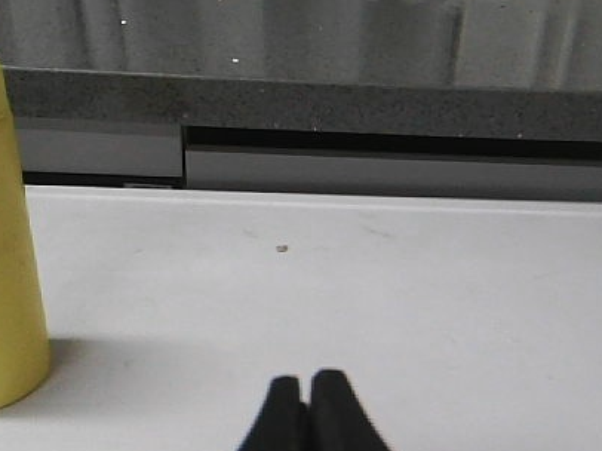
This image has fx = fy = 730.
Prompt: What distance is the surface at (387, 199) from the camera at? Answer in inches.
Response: 23.2in

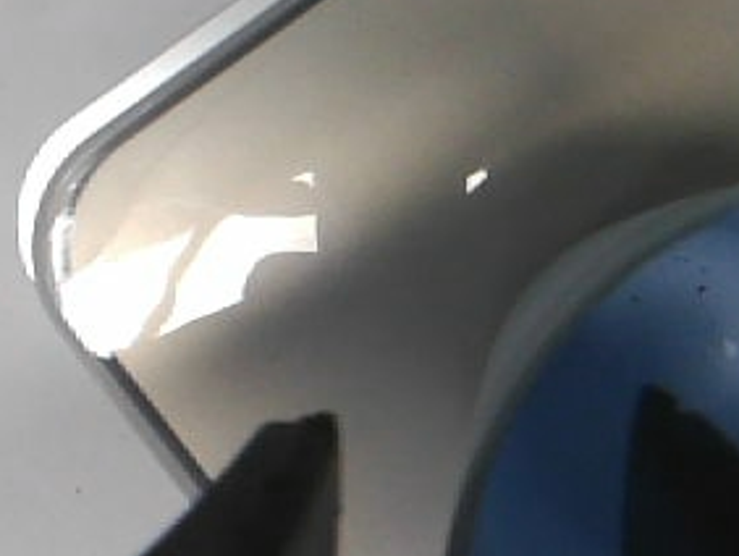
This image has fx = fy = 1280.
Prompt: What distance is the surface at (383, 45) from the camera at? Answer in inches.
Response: 6.9in

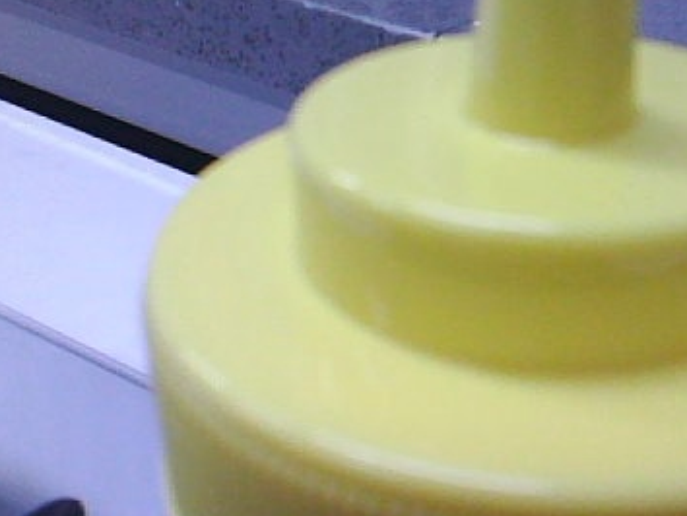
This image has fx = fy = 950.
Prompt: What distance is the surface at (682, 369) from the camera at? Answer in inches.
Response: 2.4in

